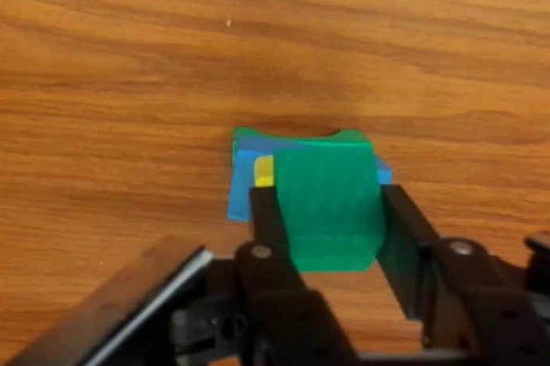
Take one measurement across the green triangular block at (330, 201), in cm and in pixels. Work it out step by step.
Physical size ≈ 3.8 cm
Edges: (319, 141), (344, 272)
Apparent size = √((344 - 319)² + (272 - 141)²) = 133 px
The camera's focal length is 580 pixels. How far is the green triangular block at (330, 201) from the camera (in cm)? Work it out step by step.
Distance from the camera = focal length · physical size / apparent size = 580 · 3.8 / 133 = 16.6 cm
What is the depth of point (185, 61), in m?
0.263
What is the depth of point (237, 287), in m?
0.121
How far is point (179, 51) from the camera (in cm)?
26.2
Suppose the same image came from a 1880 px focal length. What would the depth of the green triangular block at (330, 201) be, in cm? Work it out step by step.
Distance from the camera = focal length · physical size / apparent size = 1880 · 3.8 / 133 = 53.7 cm
